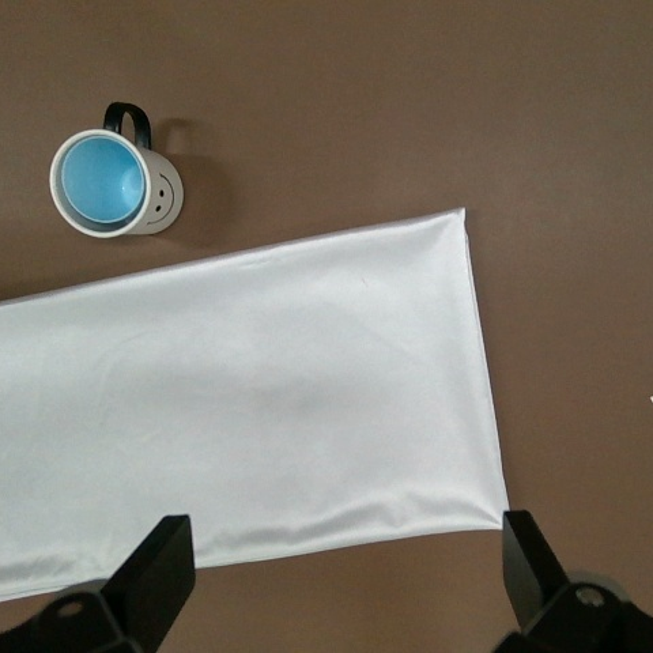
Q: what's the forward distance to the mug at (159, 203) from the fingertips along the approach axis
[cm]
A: About 35.9 centimetres
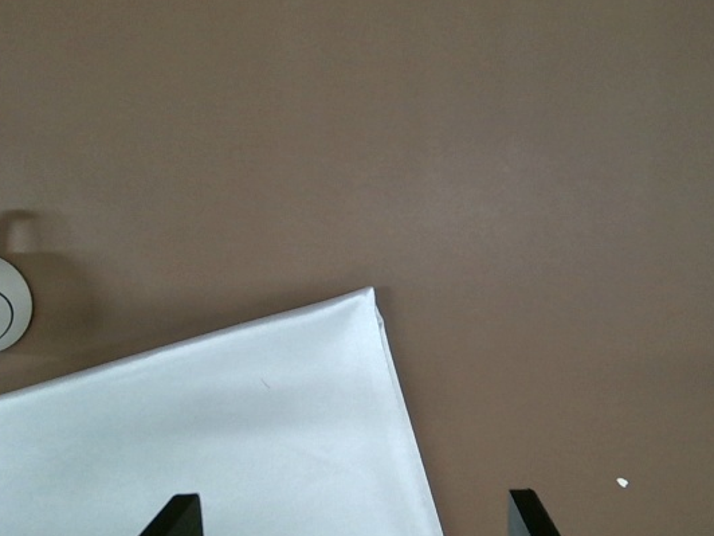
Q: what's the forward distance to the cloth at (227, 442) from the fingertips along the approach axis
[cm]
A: About 28.7 centimetres
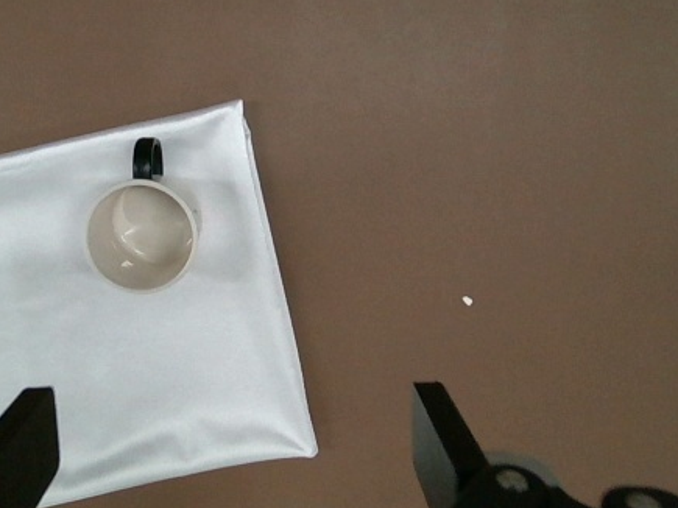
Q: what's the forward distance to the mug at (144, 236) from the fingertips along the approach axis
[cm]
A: About 41.0 centimetres
